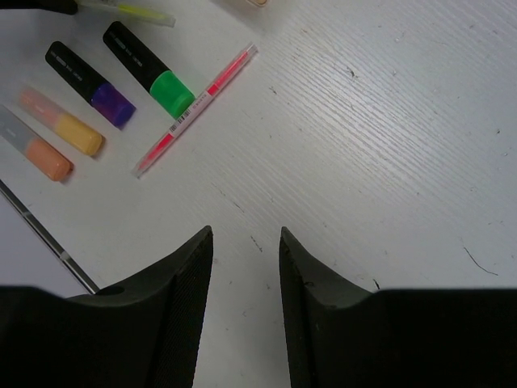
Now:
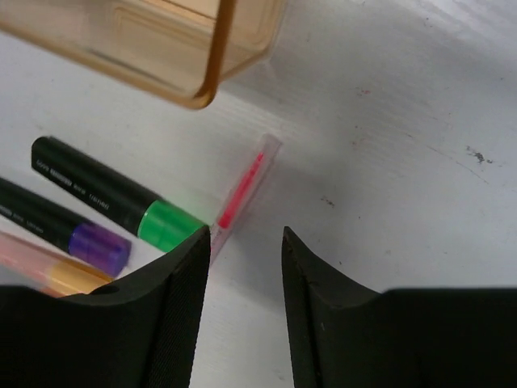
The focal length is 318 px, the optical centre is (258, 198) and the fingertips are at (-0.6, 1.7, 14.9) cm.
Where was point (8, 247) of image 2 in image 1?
[37, 97]
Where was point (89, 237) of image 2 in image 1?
[108, 93]
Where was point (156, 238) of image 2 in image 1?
[159, 95]
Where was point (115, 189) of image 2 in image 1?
[150, 56]
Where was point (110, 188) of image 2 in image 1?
[146, 54]
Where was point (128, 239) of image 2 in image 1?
[134, 103]
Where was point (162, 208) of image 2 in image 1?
[171, 77]
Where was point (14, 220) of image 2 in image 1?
[63, 70]
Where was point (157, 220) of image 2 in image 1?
[164, 83]
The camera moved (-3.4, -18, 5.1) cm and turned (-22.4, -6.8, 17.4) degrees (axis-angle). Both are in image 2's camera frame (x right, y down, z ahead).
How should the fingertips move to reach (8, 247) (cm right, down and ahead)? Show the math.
In image 1: (37, 97)
Lens distortion: small
Corrected for the turn = (37, 97) rotated by (22.4, 6.8, -17.4) degrees = (16, 31)
Shift in y = 31 − 247 = -216 px
Pixels from centre = 31 − 198 = -167 px
Depth = (focal length × move down − pixels from centre × move ahead) ÷ shift = (318 × (-18) − (-167) × 5.1) ÷ (-216) = (-5724 − (-851.7)) ÷ (-216) = -4872.3 ÷ (-216) = 22.6 cm
Right of the camera ≈ -18.1 cm
Down from the camera ≈ 3.5 cm
Offset = (right, down, depth) − fingertips = (-18.1, 3.5, 22.6) − (-0.6, 1.7, 14.9) = (-17.5, 1.8, 7.7) cm
If I closed now, would that point be between the fingertips? no
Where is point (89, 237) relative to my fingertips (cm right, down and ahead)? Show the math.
In image 1: (108, 93)
Lens distortion: small
Corrected for the turn = (108, 93) rotated by (22.4, 6.8, -17.4) degrees = (79, -3)
Shift in y = -3 − 237 = -240 px
Pixels from centre = -3 − 198 = -201 px
Depth = (focal length × move down − pixels from centre × move ahead) ÷ shift = (318 × (-18) − (-201) × 5.1) ÷ (-240) = (-5724 − (-1025.1)) ÷ (-240) = -4698.9 ÷ (-240) = 19.6 cm
Right of the camera = (x − centre x) × depth ÷ focal length = (89 − 258) × 19.6 ÷ 318 = -10.4 cm
Down from the camera = (y − centre y) × depth ÷ focal length = (237 − 198) × 19.6 ÷ 318 = 2.4 cm
Offset = (right, down, depth) − fingertips = (-10.4, 2.4, 19.6) − (-0.6, 1.7, 14.9) = (-9.8, 0.7, 4.7) cm
If I closed now, would that point be between the fingertips? no
